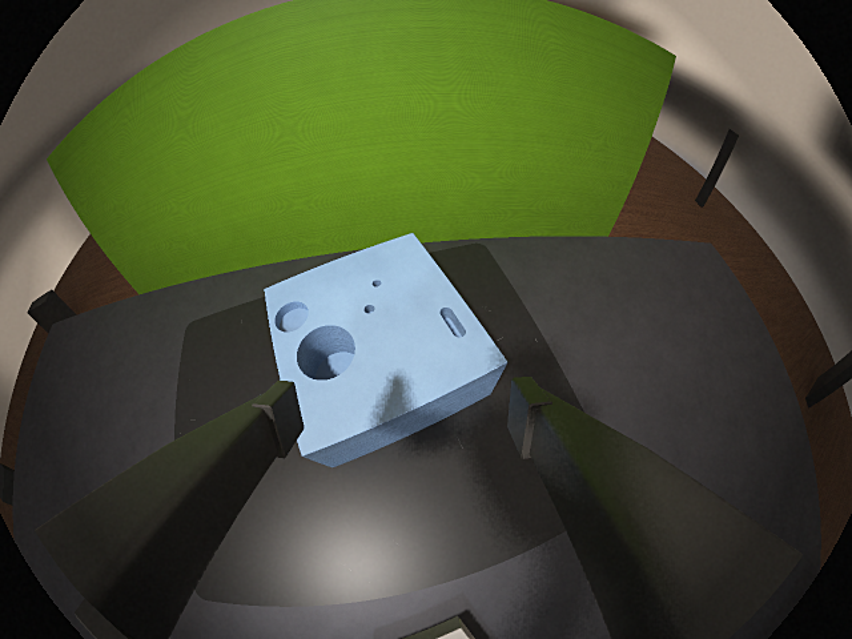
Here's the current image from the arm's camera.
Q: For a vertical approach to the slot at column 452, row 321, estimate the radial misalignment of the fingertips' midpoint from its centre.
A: 104mm
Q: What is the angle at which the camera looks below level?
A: 55°
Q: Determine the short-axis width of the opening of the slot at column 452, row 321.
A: 11mm
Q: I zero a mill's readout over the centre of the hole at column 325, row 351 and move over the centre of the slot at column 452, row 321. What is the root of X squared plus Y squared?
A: 104mm
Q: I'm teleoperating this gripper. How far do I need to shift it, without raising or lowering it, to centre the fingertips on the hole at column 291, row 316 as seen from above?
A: 153mm
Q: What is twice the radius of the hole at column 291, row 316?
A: 33mm
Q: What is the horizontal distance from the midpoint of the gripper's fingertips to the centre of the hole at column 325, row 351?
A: 101mm
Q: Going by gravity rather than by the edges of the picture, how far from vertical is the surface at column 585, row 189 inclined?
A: 0°
